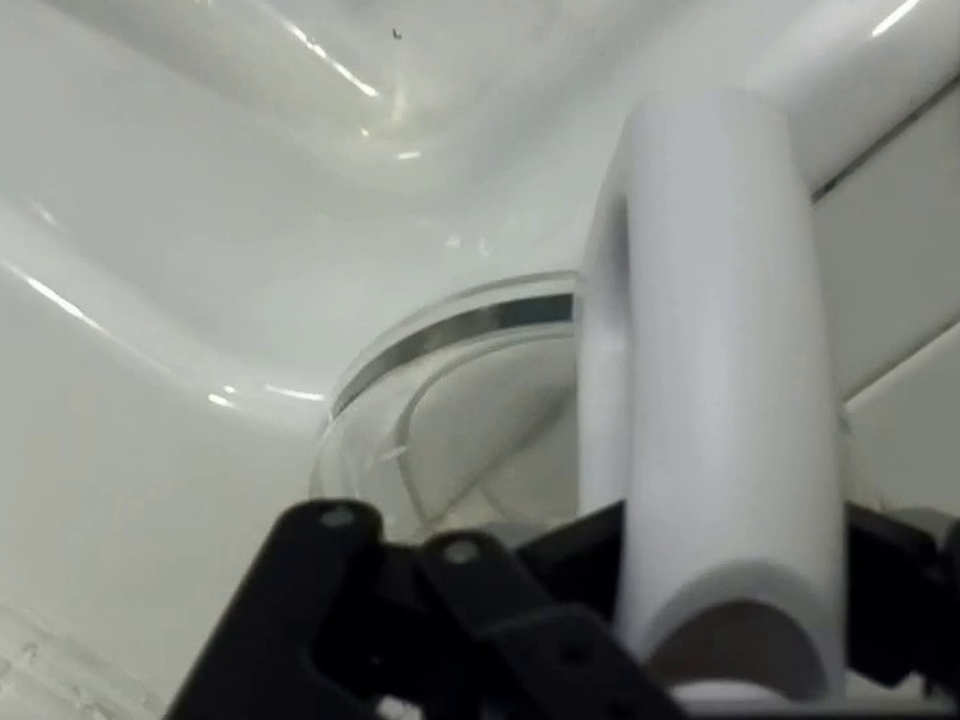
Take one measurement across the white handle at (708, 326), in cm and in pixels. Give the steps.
True span ~ 9.5 cm
Edges: (704, 88), (715, 681)
Apparent span = sqrt((715 - 704)**2 + (681 - 88)**2) = 593 px
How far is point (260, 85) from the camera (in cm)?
43.1
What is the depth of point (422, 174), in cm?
43.6
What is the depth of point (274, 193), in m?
0.396
